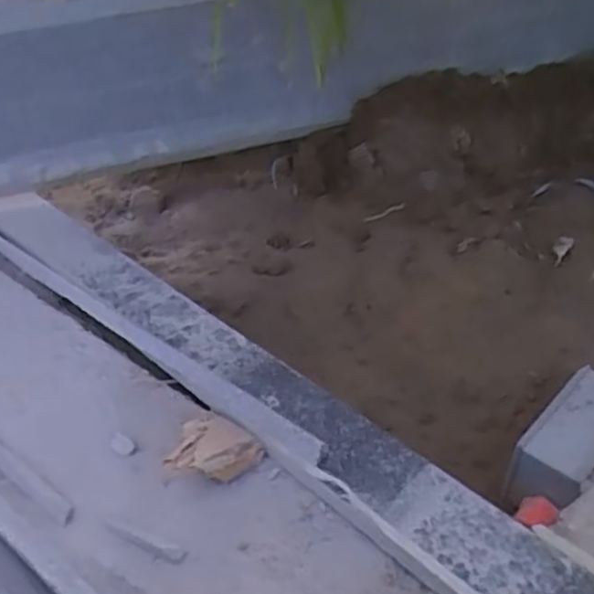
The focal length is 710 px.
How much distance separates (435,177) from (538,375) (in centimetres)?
30.9

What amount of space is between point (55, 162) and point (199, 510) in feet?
1.751

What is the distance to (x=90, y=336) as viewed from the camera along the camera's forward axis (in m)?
0.665

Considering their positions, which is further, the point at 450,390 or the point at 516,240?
the point at 516,240

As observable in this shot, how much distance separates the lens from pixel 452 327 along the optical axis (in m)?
0.726

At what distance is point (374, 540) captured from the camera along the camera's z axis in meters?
0.466

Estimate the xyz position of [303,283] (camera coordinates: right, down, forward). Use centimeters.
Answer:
(0.8, -1.5, 82.8)

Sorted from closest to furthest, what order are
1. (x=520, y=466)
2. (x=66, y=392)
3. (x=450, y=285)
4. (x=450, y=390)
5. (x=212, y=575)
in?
1. (x=212, y=575)
2. (x=520, y=466)
3. (x=66, y=392)
4. (x=450, y=390)
5. (x=450, y=285)

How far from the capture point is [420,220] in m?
0.886

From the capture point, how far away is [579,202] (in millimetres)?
855

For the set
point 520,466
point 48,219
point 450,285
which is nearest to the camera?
point 520,466

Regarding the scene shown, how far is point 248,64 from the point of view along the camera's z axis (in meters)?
0.835

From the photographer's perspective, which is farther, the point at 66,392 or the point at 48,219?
the point at 48,219

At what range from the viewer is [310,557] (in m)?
0.470

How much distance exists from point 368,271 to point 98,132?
0.379m

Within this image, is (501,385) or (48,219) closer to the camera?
(501,385)

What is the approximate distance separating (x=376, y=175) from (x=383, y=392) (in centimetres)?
30.6

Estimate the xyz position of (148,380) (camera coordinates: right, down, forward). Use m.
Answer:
(-0.129, 0.073, 0.618)

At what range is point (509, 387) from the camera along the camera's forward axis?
0.680m

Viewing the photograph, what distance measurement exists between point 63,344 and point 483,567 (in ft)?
1.391

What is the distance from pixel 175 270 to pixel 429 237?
12.30 inches

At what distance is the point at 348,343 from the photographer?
766 millimetres

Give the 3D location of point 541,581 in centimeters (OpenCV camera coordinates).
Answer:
(14.7, 17.1, 42.0)
